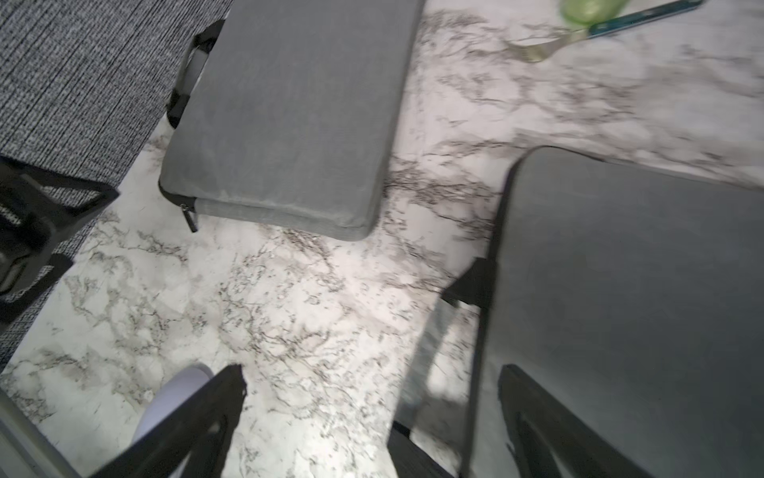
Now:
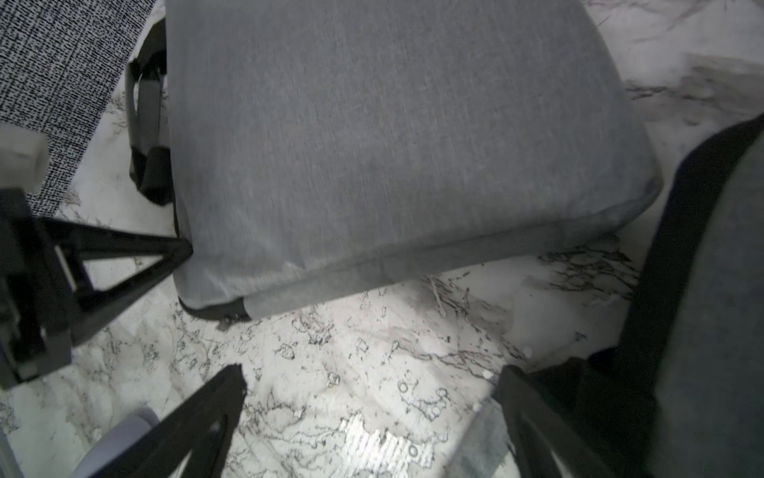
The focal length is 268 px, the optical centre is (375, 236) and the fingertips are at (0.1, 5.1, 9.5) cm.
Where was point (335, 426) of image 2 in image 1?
[350, 338]
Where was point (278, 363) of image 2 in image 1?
[307, 308]
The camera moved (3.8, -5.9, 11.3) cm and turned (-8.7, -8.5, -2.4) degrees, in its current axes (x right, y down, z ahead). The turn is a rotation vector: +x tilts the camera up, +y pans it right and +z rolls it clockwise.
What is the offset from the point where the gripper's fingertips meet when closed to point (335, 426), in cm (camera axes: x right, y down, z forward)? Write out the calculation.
Same point in image 1: (350, 338)
Lens distortion: small
With the camera's turn undone = (350, 338) rotated by (8.7, 8.5, 2.4) degrees = (387, 293)
Parallax in y = 293 − 426 = -133 px
Pixels from centre = 293 − 236 = 57 px
Depth = (focal length × move down − pixels from centre × move ahead) / parallax = (268 × (-5.9) − 57 × 11.3) / (-133) = (-1581.2 − 644.1) / (-133) = -2225.3 / (-133) = 16.7 cm
Right of the camera ≈ -2.5 cm
Down from the camera ≈ 11.1 cm
Offset = (right, down, depth) − fingertips = (-2.5, 11.1, 16.7) − (0.1, 5.1, 9.5) = (-2.6, 6.0, 7.2) cm
Would the fingertips close on that exact spot? no
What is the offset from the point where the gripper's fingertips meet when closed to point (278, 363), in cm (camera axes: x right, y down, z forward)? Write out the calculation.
Same point in image 1: (307, 308)
Lens distortion: small
With the camera's turn undone = (307, 308) rotated by (8.7, 8.5, 2.4) degrees = (347, 263)
Parallax in y = 263 − 363 = -100 px
Pixels from centre = 263 − 236 = 27 px
Depth = (focal length × move down − pixels from centre × move ahead) / parallax = (268 × (-5.9) − 27 × 11.3) / (-100) = (-1581.2 − 305.1) / (-100) = -1886.3 / (-100) = 18.9 cm
Right of the camera ≈ -6.8 cm
Down from the camera ≈ 8.4 cm
Offset = (right, down, depth) − fingertips = (-6.8, 8.4, 18.9) − (0.1, 5.1, 9.5) = (-6.9, 3.3, 9.4) cm
Would the fingertips close on that exact spot? no
